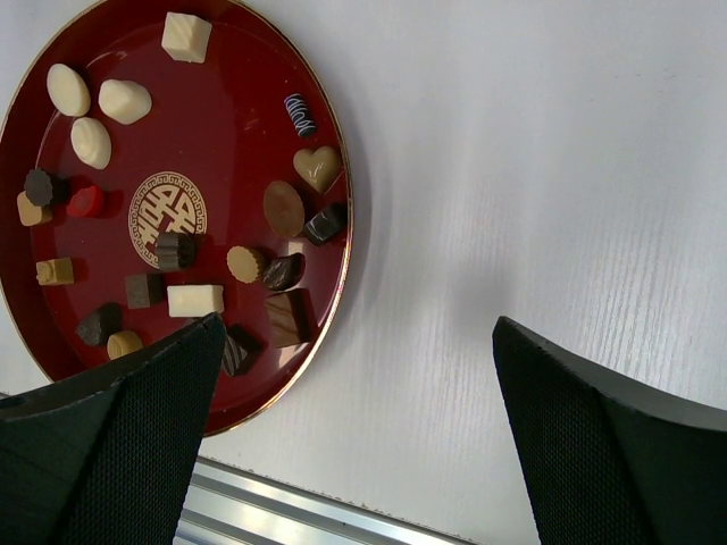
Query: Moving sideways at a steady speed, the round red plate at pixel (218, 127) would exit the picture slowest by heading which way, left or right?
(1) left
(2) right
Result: 2
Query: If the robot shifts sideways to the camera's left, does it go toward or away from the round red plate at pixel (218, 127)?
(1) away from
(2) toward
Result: 2
